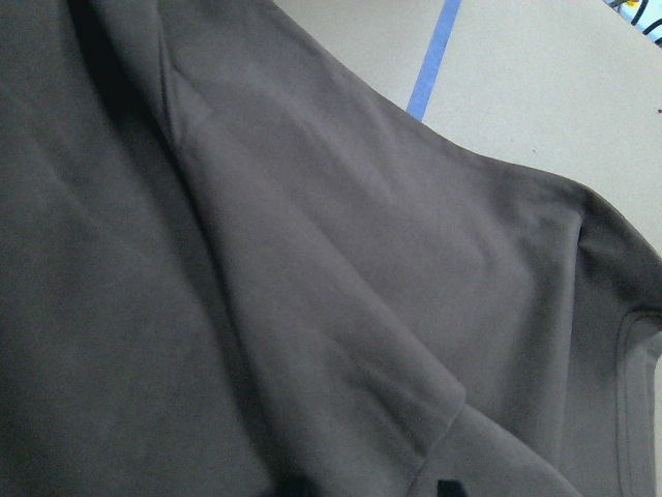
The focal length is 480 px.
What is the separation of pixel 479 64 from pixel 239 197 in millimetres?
193

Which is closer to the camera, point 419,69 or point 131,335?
point 131,335

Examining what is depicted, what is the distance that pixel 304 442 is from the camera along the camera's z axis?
15.5 cm

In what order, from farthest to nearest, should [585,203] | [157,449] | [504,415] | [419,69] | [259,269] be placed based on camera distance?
[419,69] > [585,203] > [504,415] > [259,269] > [157,449]

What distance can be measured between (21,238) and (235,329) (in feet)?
0.228

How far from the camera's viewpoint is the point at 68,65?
0.517 ft

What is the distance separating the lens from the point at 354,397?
16.4 cm

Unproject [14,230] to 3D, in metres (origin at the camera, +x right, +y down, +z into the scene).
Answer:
(-0.091, -0.005, 0.137)

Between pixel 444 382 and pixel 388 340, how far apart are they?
2.8 cm

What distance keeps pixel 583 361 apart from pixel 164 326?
20.5cm

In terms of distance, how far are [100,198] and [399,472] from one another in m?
0.138

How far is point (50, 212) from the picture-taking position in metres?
0.145

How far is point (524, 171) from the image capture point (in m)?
0.252

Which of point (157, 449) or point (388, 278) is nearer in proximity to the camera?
point (157, 449)

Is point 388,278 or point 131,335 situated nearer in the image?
point 131,335

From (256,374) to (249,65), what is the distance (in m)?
0.136

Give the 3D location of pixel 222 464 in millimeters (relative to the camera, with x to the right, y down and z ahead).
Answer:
(-34, 68, 149)

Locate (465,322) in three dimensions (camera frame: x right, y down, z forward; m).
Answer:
(0.061, 0.034, 0.218)

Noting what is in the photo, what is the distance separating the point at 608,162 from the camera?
31.3 cm

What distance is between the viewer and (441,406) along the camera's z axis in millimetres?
173

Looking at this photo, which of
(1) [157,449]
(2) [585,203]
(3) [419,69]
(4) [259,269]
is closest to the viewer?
(1) [157,449]

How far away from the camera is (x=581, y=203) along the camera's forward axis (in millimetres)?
244

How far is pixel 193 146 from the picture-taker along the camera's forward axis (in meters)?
0.171
